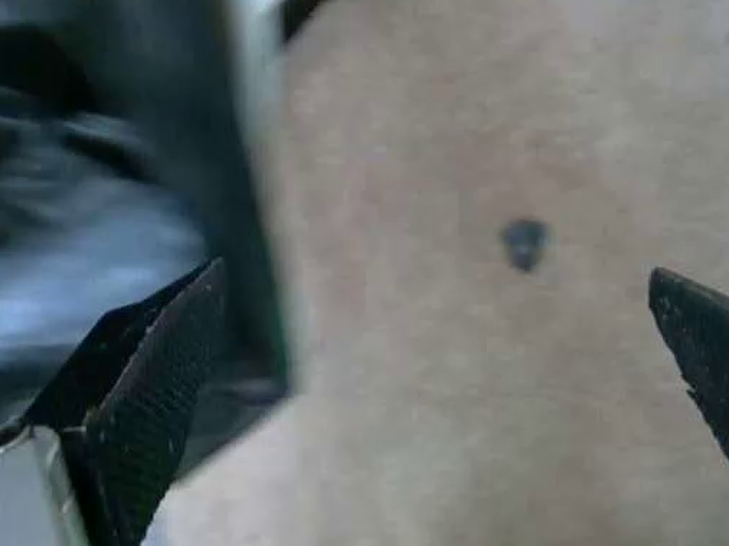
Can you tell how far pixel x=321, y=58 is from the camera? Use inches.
24.7 in

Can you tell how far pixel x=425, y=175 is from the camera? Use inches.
21.2 in

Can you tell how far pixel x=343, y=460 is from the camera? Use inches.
22.4 in

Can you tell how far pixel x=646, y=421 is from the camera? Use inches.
16.4 in

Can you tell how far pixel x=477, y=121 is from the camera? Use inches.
20.2 in

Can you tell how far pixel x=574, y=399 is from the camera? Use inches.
17.6 in

